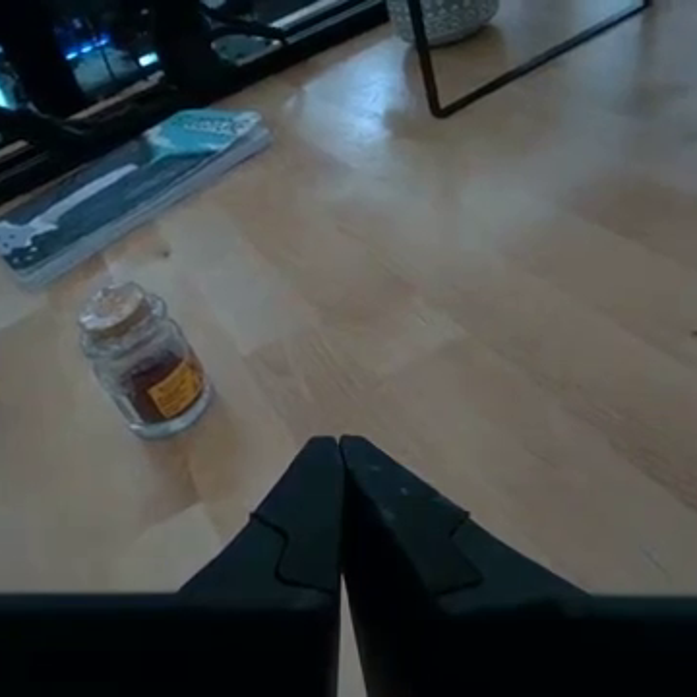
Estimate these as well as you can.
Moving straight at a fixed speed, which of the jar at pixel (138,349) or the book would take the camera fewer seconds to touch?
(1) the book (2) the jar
(2)
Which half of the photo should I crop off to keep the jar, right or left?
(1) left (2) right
(2)
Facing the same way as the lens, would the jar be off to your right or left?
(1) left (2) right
(1)
